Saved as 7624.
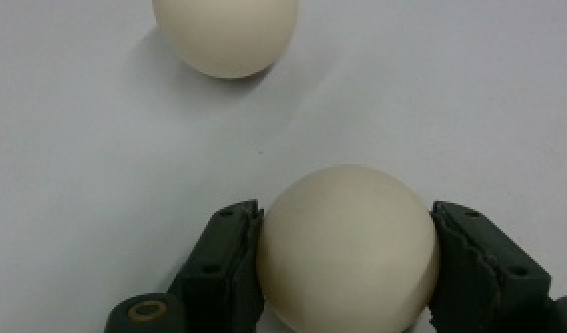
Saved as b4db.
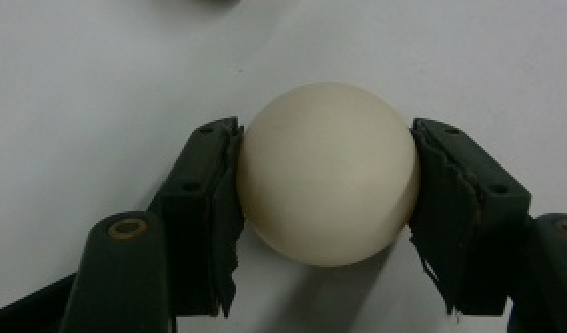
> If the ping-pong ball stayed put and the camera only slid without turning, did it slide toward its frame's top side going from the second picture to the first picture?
Yes.
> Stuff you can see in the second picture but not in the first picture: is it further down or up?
Down.
